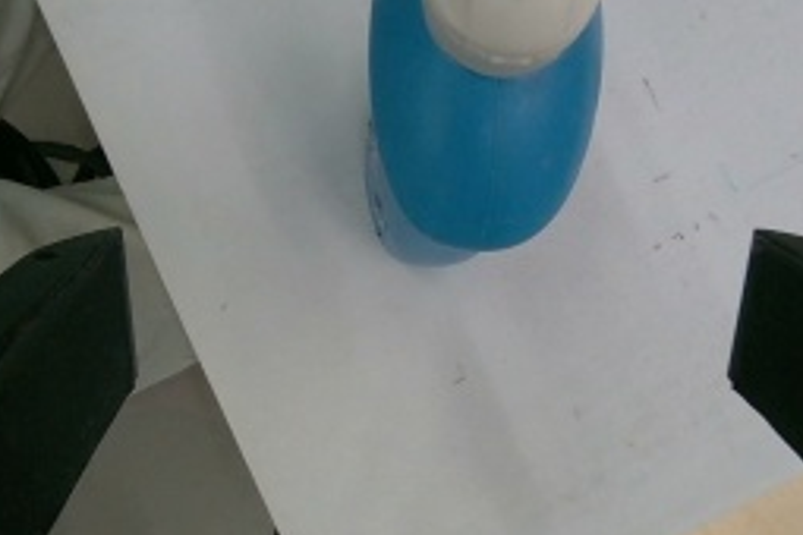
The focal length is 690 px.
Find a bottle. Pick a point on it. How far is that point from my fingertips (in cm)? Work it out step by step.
Where the fingertips would meet: at (421, 259), depth ~ 11.2 cm
Bottle: at (486, 33), depth ~ 12.3 cm
Forward = object depth - fingertip depth = 12.3 - 11.2 = 1.1 cm
Right of the fingertips ~ 1.3 cm
Down from the fingertips ~ -4.0 cm
Straight-line distance = sqrt(forward**2 + right**2 + down**2) = sqrt(1.1**2 + 1.3**2 + (-4.0)**2) = 4.3 cm
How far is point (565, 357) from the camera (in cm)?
30.3
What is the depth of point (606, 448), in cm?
29.9
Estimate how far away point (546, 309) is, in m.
0.305
